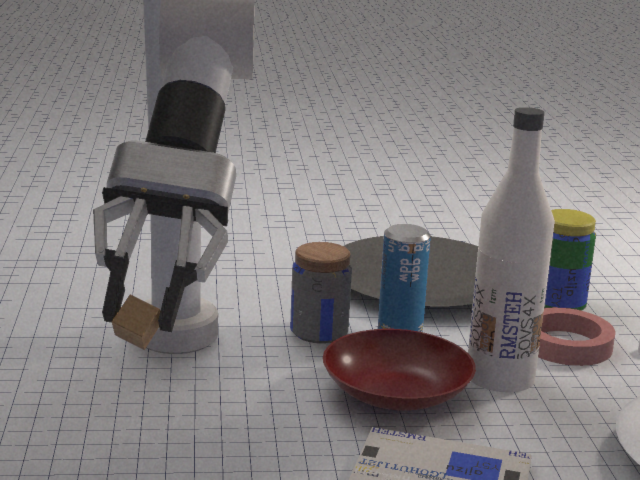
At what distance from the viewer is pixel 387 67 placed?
9.073 ft

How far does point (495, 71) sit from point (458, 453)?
1829mm

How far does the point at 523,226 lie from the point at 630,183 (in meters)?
0.866

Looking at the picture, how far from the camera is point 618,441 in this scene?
113.5 cm

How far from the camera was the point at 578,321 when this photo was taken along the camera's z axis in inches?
53.72

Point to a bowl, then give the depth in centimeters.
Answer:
(398, 368), 125.3 centimeters

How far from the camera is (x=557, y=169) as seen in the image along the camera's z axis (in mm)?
2015

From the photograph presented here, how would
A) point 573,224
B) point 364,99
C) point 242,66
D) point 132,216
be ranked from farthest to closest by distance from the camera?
point 364,99, point 573,224, point 242,66, point 132,216

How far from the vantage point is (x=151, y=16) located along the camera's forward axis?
1111mm

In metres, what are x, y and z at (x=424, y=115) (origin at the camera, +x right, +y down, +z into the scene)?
(0.215, -0.256, 2.338)

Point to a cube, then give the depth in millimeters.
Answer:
[136,322], 847 millimeters

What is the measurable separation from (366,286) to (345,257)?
17.8 centimetres

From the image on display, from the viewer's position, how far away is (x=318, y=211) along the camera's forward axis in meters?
1.749

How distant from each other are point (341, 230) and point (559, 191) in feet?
1.426

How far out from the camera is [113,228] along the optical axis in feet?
5.383

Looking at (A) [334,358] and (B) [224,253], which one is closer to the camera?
(A) [334,358]

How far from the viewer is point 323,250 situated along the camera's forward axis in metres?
1.307

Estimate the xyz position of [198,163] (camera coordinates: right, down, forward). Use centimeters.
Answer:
(-9.7, -6.1, 90.4)

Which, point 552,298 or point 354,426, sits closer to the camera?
point 354,426
